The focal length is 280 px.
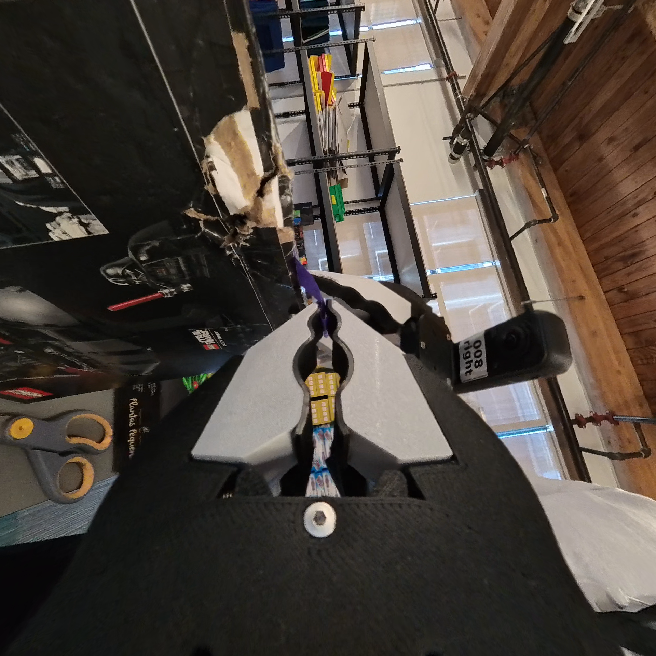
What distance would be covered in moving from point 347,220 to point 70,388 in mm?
2859

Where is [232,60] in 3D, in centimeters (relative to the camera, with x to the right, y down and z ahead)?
(-2.7, -7.5, 7.7)

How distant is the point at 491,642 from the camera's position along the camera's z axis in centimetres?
3.8

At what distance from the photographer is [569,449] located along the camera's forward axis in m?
2.11

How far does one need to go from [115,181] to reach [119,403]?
1.126ft

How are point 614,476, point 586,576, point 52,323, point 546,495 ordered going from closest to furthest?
point 52,323 < point 586,576 < point 546,495 < point 614,476

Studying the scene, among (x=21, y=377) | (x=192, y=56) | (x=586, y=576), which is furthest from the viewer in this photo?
(x=586, y=576)

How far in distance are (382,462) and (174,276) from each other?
12.9 centimetres

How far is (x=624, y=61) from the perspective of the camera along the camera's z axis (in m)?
2.04

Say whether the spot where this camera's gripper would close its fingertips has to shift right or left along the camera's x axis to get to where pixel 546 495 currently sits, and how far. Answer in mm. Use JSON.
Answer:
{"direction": "right", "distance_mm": 267}

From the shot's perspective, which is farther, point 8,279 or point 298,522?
point 8,279

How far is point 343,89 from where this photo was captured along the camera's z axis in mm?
3236

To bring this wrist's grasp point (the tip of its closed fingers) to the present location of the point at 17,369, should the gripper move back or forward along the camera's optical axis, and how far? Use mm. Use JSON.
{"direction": "forward", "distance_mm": 37}

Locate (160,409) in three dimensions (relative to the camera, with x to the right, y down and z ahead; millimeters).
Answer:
(-209, 102, 345)

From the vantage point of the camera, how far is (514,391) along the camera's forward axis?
7.907 ft

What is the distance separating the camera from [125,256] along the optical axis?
0.12 meters

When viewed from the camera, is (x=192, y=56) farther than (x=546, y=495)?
No

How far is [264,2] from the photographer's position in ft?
8.98

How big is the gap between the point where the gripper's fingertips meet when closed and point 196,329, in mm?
90

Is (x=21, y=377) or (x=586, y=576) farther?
(x=586, y=576)

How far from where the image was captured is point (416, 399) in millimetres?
79

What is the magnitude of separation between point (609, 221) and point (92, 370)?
341.0 cm

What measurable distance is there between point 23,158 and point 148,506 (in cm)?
11.3

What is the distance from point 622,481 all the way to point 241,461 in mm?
3230

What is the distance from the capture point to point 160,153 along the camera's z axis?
92 mm

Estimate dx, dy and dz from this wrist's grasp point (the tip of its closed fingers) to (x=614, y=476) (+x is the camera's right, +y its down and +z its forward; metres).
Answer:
(2.214, 1.160, 1.976)

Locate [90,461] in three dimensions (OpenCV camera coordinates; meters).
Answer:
(-0.260, 0.146, 0.301)
